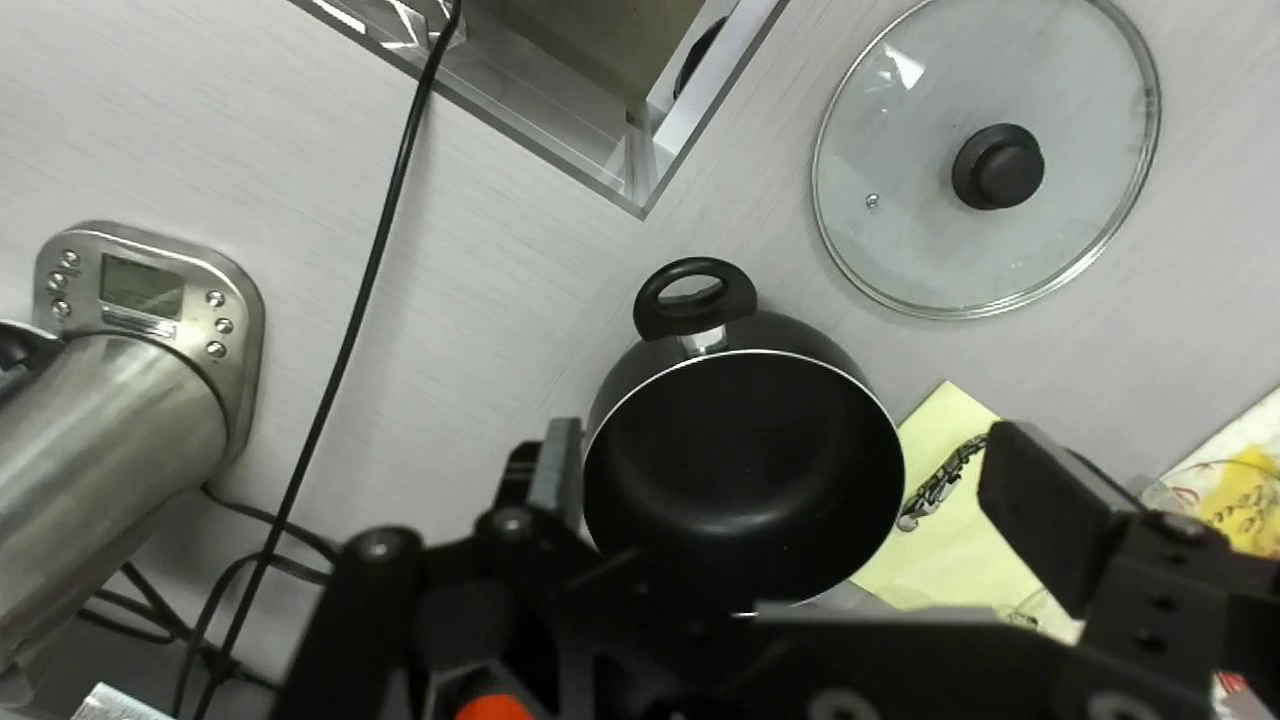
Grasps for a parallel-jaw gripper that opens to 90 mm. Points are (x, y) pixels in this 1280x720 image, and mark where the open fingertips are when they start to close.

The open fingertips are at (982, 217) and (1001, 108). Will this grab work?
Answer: Yes

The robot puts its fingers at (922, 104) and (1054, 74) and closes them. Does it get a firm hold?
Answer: No

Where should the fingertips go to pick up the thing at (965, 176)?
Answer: [[935, 174], [1048, 157]]

